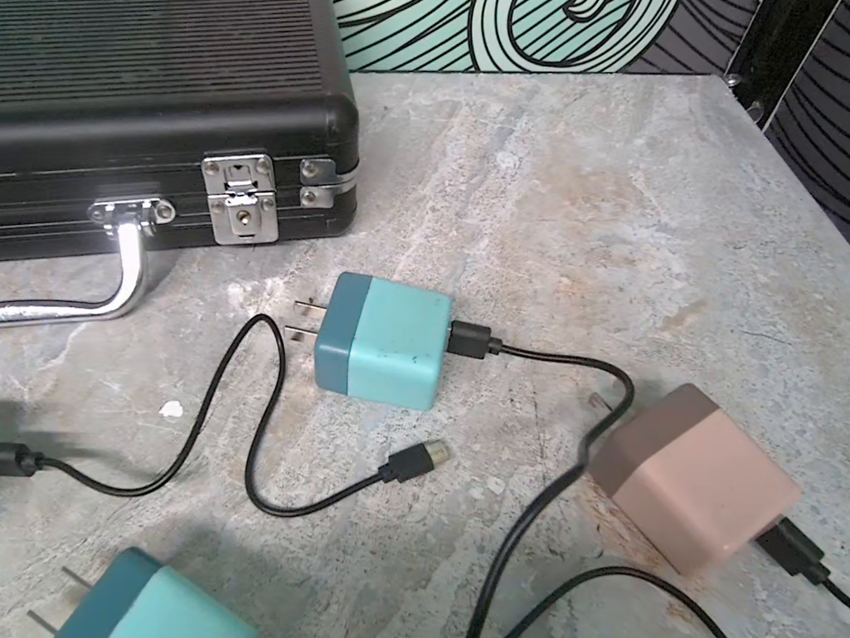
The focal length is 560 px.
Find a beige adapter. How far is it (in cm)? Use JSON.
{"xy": [682, 470], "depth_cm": 17.5}
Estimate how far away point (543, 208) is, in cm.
29.5
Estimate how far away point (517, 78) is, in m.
0.371
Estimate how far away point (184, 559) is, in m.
0.182
